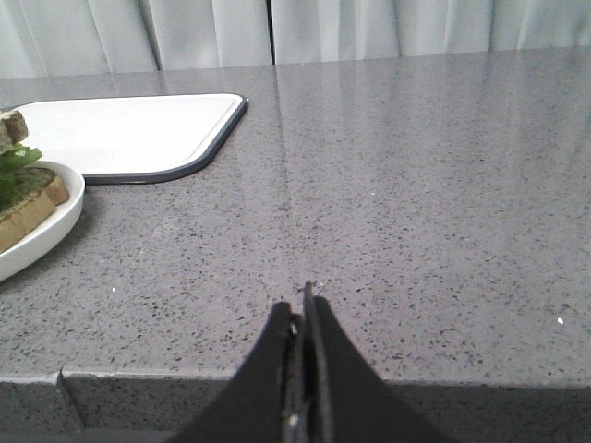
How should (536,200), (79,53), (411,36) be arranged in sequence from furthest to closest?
(79,53) > (411,36) > (536,200)

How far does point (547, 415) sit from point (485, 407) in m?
0.025

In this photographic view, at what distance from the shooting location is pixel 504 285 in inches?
9.16

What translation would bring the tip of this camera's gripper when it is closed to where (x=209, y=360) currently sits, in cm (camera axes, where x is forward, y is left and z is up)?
(8.8, 4.0, -3.5)

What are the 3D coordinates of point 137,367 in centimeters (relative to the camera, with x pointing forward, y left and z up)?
(20.5, 7.0, -7.0)

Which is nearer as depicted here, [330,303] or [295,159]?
[330,303]

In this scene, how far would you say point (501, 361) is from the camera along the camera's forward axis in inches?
7.56

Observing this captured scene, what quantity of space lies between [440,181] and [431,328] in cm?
15.5

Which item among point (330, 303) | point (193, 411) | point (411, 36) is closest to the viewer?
point (193, 411)

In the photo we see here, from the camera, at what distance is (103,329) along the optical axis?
227mm

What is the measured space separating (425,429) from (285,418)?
2.0 centimetres

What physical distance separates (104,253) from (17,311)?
0.191 feet

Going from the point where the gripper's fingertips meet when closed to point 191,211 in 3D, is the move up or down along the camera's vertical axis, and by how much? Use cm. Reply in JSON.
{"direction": "up", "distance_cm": 3.1}

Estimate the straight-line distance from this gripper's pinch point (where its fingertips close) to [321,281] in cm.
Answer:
13.1

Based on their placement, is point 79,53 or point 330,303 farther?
point 79,53

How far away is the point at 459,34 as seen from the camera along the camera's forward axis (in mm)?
693

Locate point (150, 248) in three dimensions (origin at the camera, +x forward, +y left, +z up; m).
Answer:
(0.289, 0.090, -0.024)

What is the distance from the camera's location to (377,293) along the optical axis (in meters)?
0.235

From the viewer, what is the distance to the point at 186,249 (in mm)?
285

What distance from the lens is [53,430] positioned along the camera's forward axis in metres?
0.219

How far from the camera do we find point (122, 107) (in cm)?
55.7

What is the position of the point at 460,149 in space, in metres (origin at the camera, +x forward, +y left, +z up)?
(0.388, -0.142, 0.052)

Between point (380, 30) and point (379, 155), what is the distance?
390 mm

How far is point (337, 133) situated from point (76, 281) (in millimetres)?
273

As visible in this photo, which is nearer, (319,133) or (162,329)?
(162,329)

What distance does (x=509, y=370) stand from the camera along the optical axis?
0.188 meters

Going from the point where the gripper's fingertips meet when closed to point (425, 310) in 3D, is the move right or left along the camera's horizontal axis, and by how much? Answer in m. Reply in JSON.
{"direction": "right", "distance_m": 0.061}
